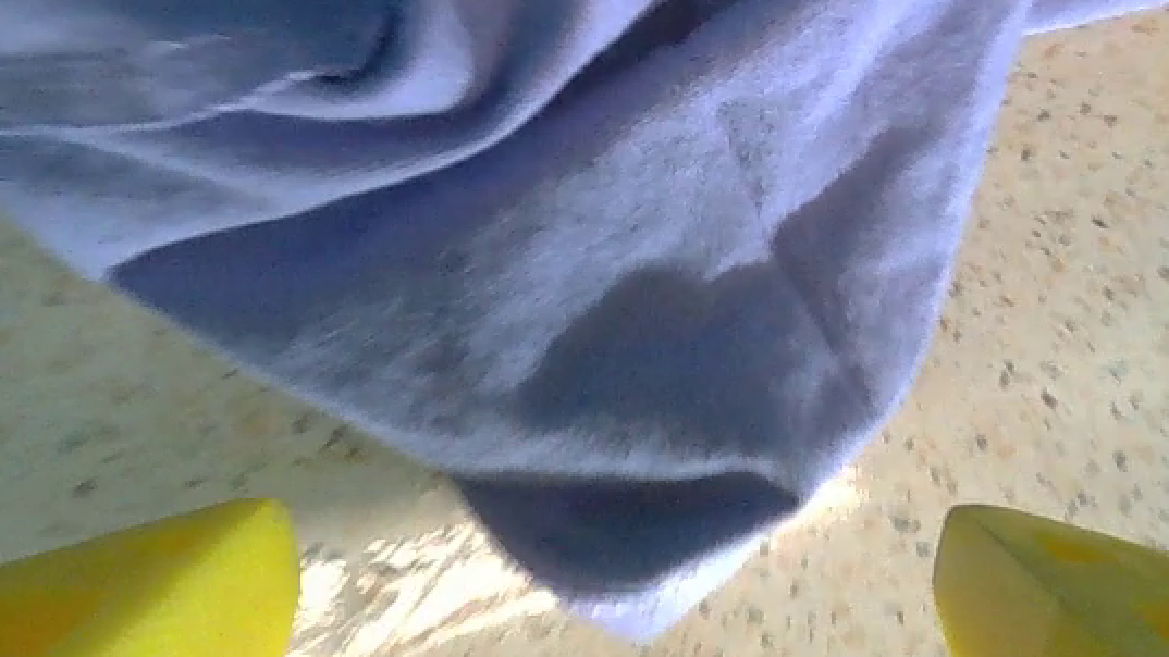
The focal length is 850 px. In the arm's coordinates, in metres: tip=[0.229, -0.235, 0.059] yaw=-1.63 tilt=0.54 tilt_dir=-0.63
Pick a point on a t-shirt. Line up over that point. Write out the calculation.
T-shirt: pixel (625, 107)
Where the gripper would land: (553, 471)
Offset right in the picture ≈ 0.006 m
Offset up in the picture ≈ 0.049 m
Picture right, in the arm's axes = (cos(yaw), sin(yaw)) = (cos(-1.63), sin(-1.63)) = (-0.059, -0.998)
Picture up, in the arm's axes = (-sin(yaw), cos(yaw)) = (0.998, -0.059)
Move = offset right · picture right + offset up · picture up = 0.006 · (-0.059, -0.998) + 0.049 · (0.998, -0.059) = (0.049, -0.009) m
Goal = tip + move = (0.229, -0.235) + (0.049, -0.009) = (0.278, -0.244) m
Distance to move = √(0.049² + (-0.009)²) = 0.050 m
Lined up to begin with (within 0.02 m)? 0.050 ≥ 0.02, so no
